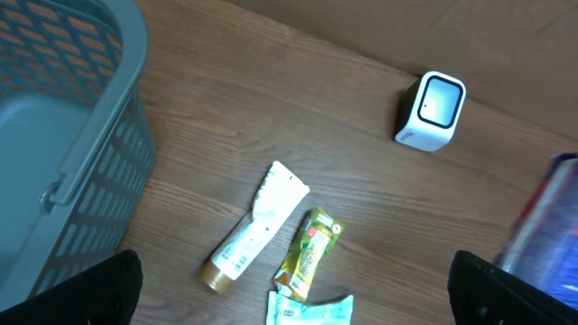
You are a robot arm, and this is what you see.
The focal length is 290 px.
Operator: Imagine arms parked at each side of the frame. Which arm, right or left, would need to stretch more to reach the grey basket at (77,143)?
Robot: right
Operator: Pulling the grey basket at (77,143) toward the side edge of the photo it's closest to: left or right?
Robot: left
